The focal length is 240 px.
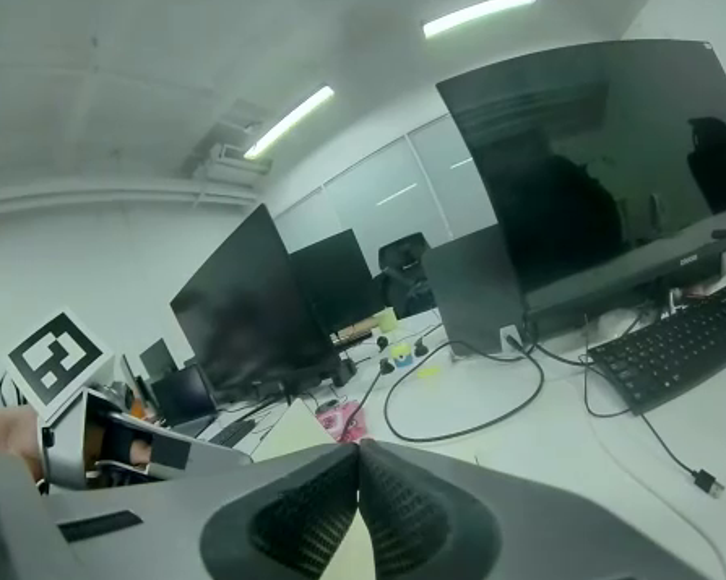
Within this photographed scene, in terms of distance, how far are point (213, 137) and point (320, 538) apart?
3.99 m

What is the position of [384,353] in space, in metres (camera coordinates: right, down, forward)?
(0.072, 0.213, 0.811)

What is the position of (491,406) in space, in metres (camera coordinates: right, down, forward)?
(0.200, 0.176, 0.332)

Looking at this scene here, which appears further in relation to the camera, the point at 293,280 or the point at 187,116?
the point at 187,116

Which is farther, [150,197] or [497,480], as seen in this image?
[150,197]

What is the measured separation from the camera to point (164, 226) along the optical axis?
2.61 meters

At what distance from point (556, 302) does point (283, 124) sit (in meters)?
2.98

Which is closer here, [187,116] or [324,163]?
[187,116]

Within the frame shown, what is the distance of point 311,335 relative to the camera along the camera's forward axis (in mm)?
497

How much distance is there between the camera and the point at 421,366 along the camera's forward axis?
0.55 metres

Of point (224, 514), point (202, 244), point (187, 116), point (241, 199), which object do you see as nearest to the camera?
point (224, 514)

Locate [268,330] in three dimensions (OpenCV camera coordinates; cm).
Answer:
(-21.9, 9.2, 54.7)

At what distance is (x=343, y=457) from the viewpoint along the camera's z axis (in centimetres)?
8.4

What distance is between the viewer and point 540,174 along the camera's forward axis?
0.29 meters

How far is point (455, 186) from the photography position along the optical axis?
2740 millimetres

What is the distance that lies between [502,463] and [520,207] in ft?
1.08

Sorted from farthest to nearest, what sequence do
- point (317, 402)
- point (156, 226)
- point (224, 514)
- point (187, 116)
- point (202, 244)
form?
1. point (202, 244)
2. point (156, 226)
3. point (187, 116)
4. point (317, 402)
5. point (224, 514)

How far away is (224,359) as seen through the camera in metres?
0.68

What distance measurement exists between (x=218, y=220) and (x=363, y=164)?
225.0 cm

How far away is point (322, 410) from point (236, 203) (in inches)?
156.02

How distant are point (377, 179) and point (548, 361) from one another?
307.1 centimetres

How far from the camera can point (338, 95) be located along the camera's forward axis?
299.1cm

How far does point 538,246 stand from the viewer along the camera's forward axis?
30.9 cm
